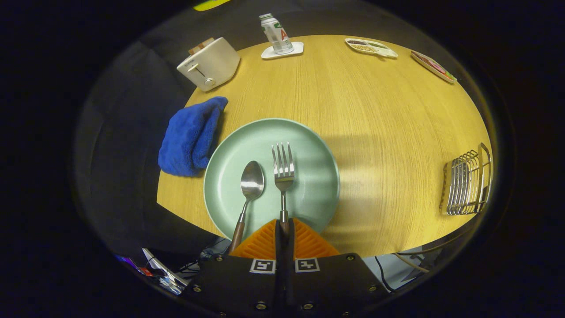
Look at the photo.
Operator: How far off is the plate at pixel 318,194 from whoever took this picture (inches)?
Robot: 6.8 inches
